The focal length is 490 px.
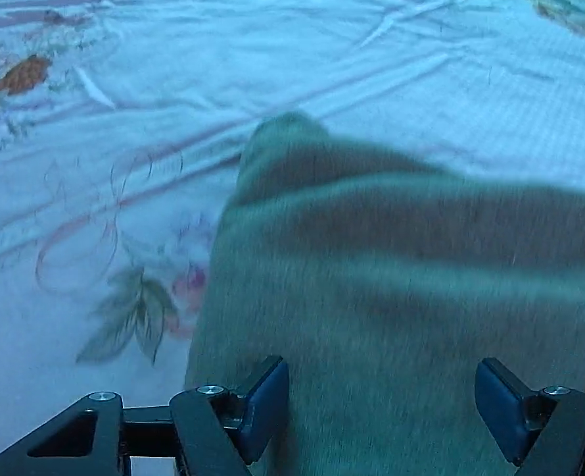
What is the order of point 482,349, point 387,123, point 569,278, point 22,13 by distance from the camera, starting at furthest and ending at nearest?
point 22,13 > point 387,123 > point 569,278 > point 482,349

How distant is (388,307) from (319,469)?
6.4cm

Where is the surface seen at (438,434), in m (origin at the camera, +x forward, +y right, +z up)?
(0.146, 0.046, -0.064)

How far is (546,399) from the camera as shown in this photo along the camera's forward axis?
3.56 inches

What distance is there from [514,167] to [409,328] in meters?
0.212

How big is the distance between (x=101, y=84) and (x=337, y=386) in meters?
0.329

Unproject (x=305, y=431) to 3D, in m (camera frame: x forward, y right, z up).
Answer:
(0.145, 0.002, -0.060)

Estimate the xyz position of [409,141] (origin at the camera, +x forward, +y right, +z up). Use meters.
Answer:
(0.331, 0.080, 0.068)

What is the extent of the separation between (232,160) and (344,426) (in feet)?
0.650

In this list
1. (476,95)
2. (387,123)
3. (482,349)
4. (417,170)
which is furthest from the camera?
(476,95)

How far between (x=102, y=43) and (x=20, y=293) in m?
0.290

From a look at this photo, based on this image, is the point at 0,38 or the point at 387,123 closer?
the point at 387,123

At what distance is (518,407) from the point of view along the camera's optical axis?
9.6cm

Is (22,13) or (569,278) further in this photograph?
(22,13)

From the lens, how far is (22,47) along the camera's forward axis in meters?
0.422

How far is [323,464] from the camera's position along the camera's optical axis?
0.451 feet

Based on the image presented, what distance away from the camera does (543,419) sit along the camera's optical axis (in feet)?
0.293

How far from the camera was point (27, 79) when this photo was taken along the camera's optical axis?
1.253 ft

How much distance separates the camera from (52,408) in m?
0.186

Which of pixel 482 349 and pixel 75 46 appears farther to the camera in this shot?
pixel 75 46

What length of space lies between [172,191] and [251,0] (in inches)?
12.07

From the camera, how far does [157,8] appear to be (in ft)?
1.543

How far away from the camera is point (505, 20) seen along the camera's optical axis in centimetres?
52.8
